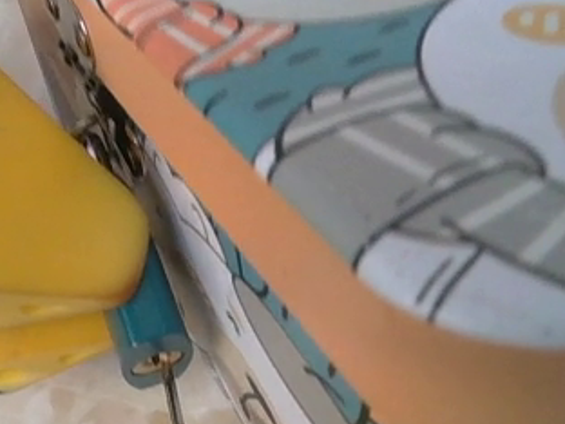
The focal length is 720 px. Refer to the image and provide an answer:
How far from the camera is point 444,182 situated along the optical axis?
58 mm

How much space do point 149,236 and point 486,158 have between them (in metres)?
0.056

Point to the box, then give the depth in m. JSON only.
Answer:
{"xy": [475, 60], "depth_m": 0.069}

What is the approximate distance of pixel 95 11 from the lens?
8.8 centimetres

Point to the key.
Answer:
[176,423]

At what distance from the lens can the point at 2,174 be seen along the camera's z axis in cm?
8.4

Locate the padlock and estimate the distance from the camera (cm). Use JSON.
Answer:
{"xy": [145, 334], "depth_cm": 9.7}

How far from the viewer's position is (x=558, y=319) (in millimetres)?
49

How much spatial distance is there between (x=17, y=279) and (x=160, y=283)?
0.93 inches

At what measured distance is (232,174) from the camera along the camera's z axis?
67 mm

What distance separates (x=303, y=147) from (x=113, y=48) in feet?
0.117

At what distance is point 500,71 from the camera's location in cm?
6.7

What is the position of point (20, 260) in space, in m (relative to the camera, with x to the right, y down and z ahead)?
(-0.032, 0.006, 0.084)

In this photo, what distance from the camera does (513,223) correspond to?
0.054m

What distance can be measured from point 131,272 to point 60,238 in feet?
0.039

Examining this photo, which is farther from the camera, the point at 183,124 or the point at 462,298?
the point at 183,124

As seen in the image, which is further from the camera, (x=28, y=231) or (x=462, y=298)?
(x=28, y=231)

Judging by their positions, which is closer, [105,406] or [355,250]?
[355,250]

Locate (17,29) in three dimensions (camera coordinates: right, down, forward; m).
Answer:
(-0.133, -0.091, 0.344)

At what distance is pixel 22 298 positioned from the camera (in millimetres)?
85
